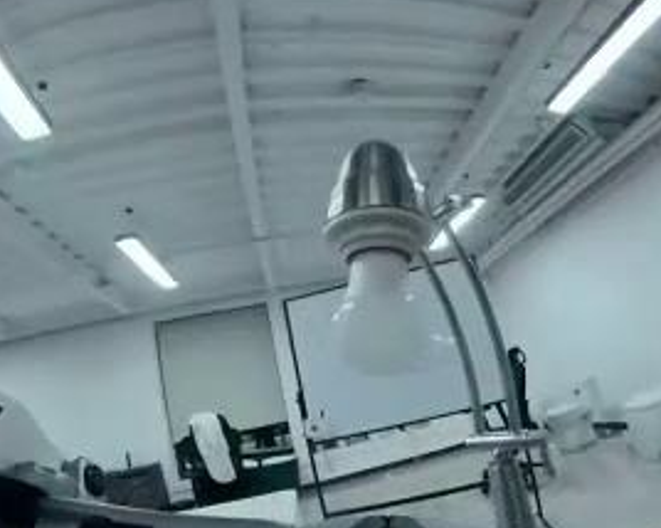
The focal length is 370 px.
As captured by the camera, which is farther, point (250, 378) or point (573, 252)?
point (250, 378)

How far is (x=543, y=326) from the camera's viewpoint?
3885mm

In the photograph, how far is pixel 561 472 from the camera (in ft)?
7.762

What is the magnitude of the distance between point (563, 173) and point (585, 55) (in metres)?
1.586

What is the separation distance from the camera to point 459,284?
80.23 inches

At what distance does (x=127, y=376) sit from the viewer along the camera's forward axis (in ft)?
13.540

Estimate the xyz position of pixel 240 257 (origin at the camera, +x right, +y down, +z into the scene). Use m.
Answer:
(-0.969, -0.076, 4.048)

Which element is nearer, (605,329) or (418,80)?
(418,80)

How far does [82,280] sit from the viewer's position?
132.60 inches

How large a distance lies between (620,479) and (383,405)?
1845mm

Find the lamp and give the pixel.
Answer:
[376, 277]

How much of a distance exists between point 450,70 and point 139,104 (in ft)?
5.921

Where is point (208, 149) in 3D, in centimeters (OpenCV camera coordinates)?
(-81.7, -77.0, 248.2)

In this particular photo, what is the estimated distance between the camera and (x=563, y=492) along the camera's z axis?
199.1 centimetres

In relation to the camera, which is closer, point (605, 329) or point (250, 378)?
point (605, 329)

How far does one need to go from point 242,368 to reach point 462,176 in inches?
122.53

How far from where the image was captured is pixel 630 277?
2681 millimetres

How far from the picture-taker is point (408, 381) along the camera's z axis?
192.8 cm
